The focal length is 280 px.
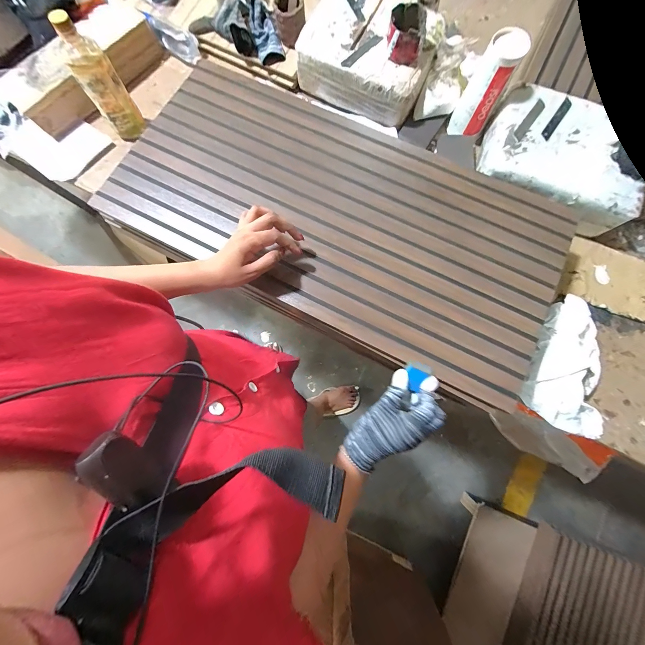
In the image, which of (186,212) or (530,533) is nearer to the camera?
(186,212)

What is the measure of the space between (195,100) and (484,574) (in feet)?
6.392

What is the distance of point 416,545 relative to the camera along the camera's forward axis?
1.237 m

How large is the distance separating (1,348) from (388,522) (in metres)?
1.499

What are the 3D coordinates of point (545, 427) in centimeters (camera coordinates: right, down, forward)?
(78.8, 37.0, 99.1)

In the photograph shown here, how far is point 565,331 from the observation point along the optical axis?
1.693ft

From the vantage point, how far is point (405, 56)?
549 mm

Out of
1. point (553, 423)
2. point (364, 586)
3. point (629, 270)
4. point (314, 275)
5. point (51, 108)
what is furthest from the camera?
point (364, 586)

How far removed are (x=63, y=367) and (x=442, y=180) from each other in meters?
0.565

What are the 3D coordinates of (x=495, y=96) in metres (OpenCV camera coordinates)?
(0.327, -0.427, 0.531)

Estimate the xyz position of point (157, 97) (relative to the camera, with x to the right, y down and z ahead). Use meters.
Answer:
(-0.418, -0.573, 0.715)

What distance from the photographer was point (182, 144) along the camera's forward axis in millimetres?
518

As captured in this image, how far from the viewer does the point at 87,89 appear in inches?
22.14

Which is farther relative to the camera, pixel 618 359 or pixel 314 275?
pixel 618 359

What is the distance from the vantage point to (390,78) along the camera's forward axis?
0.560 meters

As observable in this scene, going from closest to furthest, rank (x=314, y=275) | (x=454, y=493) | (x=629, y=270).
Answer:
(x=314, y=275)
(x=629, y=270)
(x=454, y=493)

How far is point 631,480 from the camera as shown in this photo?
132.4 cm

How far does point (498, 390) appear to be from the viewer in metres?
0.417

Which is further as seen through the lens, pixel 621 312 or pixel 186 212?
pixel 621 312

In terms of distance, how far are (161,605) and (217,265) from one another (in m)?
0.348

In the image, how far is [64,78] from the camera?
61.7 cm

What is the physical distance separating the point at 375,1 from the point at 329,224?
504 mm

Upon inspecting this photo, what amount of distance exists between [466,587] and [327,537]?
0.752 meters
